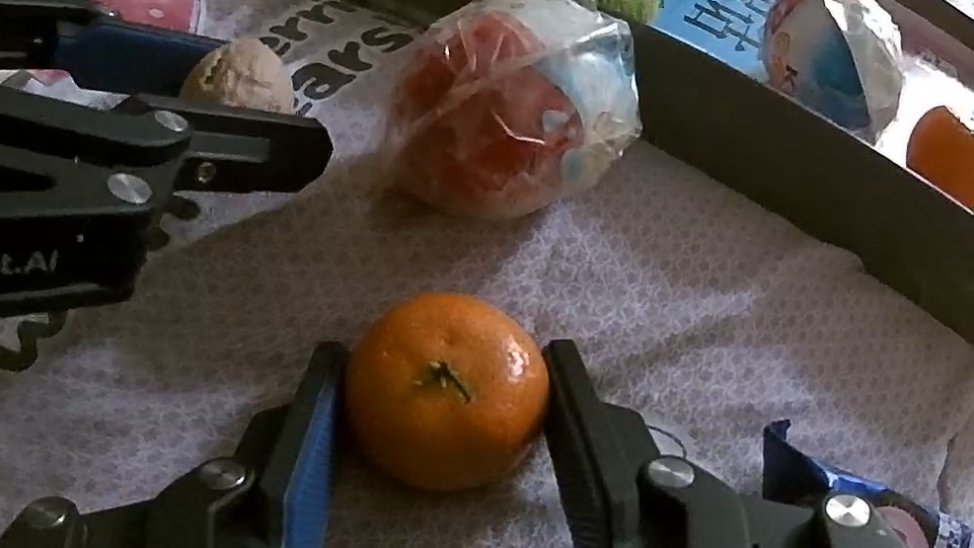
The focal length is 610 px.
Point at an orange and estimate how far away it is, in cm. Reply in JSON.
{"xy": [446, 382], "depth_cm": 9.7}
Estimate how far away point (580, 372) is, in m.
0.102
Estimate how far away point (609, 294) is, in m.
0.141
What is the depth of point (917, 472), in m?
0.108
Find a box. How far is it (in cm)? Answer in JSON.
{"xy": [825, 191], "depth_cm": 15.3}
